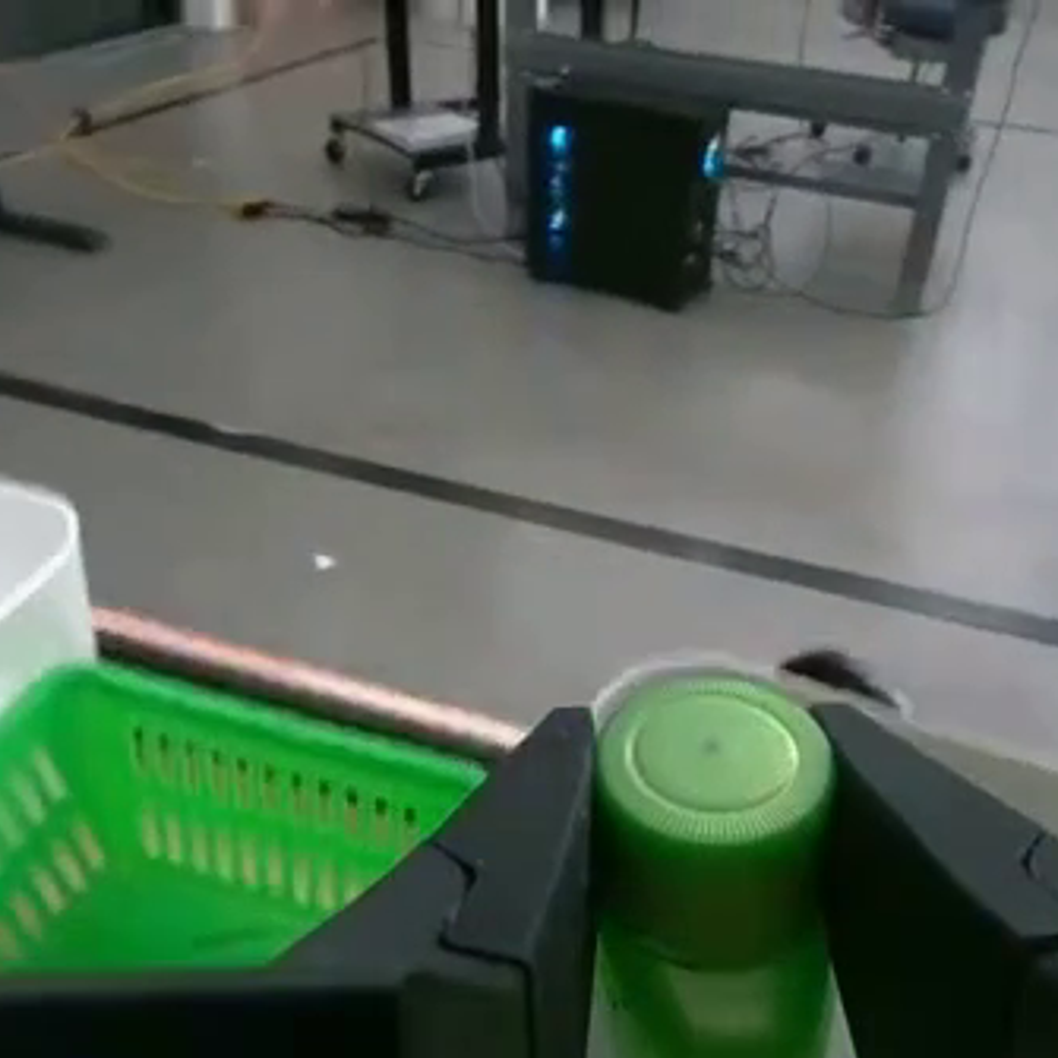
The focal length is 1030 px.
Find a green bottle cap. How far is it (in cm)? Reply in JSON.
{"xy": [712, 746], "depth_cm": 8.9}
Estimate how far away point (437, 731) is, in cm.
29.6
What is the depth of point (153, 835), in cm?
25.6
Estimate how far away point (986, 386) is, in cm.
249.8
